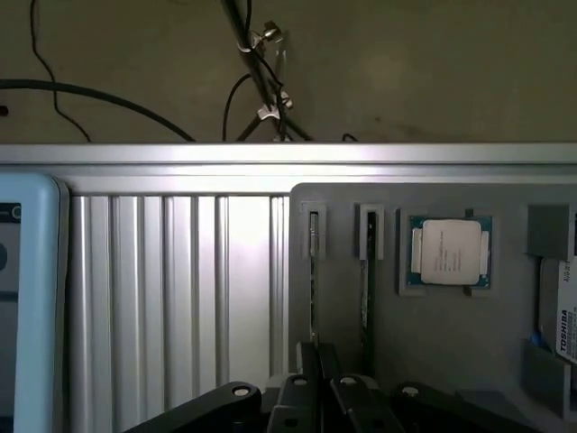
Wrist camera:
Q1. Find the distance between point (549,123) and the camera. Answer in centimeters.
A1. 107.8 cm.

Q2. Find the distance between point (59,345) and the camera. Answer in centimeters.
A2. 23.9 cm.

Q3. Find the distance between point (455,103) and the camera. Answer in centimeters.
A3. 109.1 cm.

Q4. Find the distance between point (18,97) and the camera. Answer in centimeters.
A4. 114.2 cm.

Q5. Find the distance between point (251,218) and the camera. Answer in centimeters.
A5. 25.7 cm.

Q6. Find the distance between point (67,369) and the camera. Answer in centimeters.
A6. 26.1 cm.

